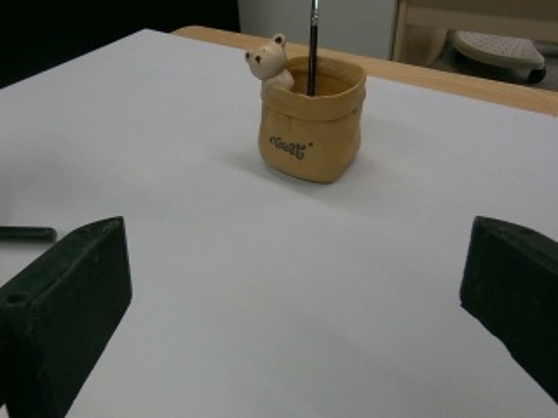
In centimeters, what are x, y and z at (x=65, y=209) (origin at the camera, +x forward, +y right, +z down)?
(30.5, -17.7, 0.1)

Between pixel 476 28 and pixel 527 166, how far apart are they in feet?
4.02

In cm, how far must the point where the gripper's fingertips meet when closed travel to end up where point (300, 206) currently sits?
17.9

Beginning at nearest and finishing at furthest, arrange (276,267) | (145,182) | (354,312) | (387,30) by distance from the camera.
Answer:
(354,312), (276,267), (145,182), (387,30)

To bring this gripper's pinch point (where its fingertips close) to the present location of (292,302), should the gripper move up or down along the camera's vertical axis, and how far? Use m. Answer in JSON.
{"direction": "down", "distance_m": 0.050}

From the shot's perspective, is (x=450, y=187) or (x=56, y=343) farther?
(x=450, y=187)

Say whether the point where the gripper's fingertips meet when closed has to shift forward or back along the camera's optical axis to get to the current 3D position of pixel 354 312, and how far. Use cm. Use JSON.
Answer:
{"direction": "forward", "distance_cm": 10.9}

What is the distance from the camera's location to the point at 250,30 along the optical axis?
1.74m

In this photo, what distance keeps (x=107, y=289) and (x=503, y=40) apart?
80.45 inches

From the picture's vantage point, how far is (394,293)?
22.9cm

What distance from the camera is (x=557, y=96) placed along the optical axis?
1.395 ft

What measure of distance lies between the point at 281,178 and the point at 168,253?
11.2 cm

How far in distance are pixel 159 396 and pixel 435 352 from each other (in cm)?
14.5

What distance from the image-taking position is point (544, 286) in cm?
7.6

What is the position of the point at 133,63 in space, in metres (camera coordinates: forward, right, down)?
(0.531, -0.209, -0.209)

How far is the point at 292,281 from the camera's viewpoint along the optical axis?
0.789 ft

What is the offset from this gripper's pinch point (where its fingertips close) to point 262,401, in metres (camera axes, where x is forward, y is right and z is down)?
(0.075, -0.012, 0.089)

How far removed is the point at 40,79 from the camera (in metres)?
0.51

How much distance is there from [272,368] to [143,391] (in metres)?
0.07

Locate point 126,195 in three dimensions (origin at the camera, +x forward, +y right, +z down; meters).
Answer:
(0.313, -0.129, -0.011)

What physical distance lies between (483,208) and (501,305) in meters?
0.21

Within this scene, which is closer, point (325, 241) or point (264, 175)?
point (325, 241)

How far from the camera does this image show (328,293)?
23.2 centimetres

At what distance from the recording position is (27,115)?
433 millimetres

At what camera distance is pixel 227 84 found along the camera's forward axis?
45.6cm

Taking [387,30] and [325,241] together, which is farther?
[387,30]

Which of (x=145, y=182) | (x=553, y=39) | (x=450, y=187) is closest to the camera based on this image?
(x=450, y=187)
